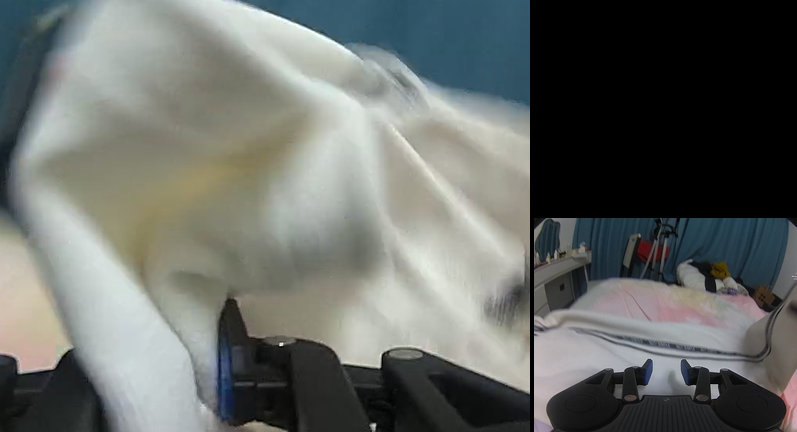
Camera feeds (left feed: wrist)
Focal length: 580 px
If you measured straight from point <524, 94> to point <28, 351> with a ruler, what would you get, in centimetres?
156.8 cm
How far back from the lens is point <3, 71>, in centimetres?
158.6 cm
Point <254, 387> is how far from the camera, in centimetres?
9.6 cm
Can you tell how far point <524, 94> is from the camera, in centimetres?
158.2 cm
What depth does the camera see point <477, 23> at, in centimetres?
153.7 cm
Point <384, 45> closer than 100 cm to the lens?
no
